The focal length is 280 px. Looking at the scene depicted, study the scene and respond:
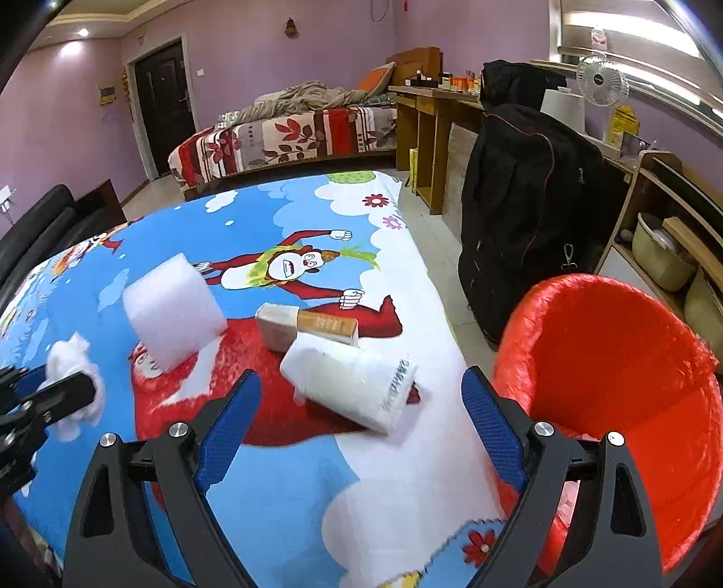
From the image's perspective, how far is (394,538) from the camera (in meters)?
0.102

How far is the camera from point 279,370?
7.11 inches

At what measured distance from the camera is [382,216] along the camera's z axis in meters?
0.324

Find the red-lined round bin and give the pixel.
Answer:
(624,389)

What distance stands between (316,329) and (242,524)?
12.7 cm

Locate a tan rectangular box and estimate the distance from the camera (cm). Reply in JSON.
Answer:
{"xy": [307, 328], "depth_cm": 16.4}

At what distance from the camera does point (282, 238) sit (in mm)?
302

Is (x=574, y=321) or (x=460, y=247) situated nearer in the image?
(x=574, y=321)

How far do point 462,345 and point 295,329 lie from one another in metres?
0.856

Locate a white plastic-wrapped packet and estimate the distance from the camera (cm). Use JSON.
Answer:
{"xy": [348, 380], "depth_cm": 14.4}

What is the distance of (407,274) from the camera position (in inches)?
9.73

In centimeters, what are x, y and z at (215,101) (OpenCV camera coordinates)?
(-188.7, -251.7, 250.2)

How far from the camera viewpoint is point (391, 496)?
120 millimetres

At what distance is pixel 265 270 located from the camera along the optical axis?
262 millimetres

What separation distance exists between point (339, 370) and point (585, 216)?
0.690m

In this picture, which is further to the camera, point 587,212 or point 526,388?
point 587,212

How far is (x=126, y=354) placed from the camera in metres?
0.187

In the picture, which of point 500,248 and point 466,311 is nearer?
point 500,248

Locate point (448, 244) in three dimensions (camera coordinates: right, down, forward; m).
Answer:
(0.426, -0.270, 1.330)

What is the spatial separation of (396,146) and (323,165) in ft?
2.237
